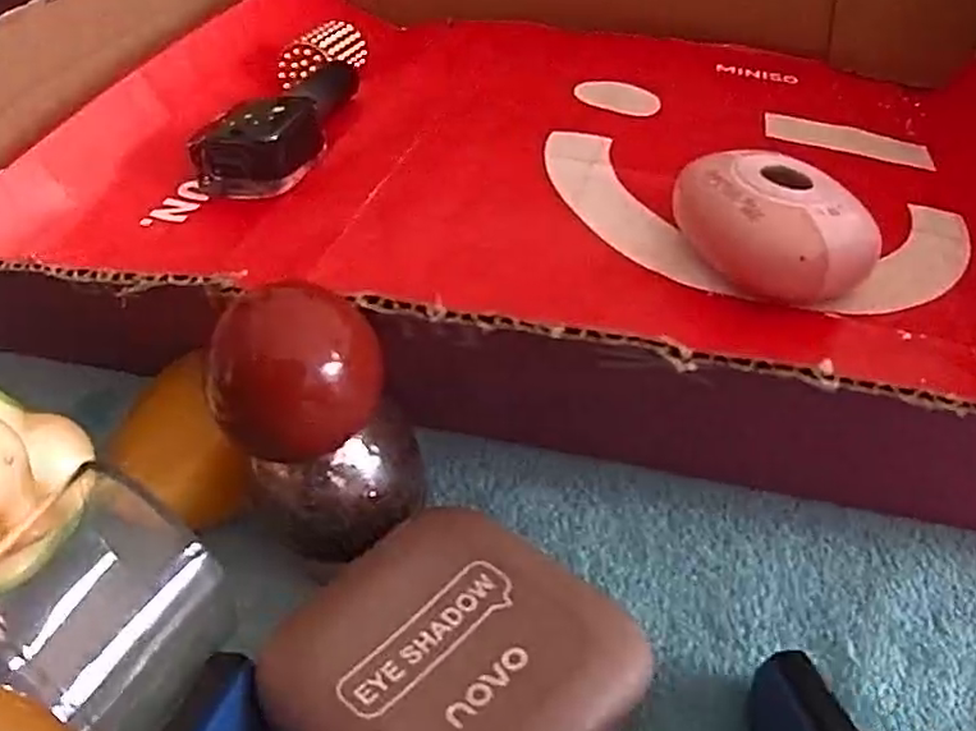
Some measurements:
If each were laid down on its own shelf, which would need the shorter shelf, the red ball or the brown square eye shadow case near x=457, y=680?

the red ball

Tapping the red ball on its left edge sends it which way, away from the centre or toward the centre of the image?

toward the centre

With a close-up lens at one fixed working distance, which of the brown square eye shadow case near x=457, y=680 or the red ball would take more scanning to image completely?

the brown square eye shadow case

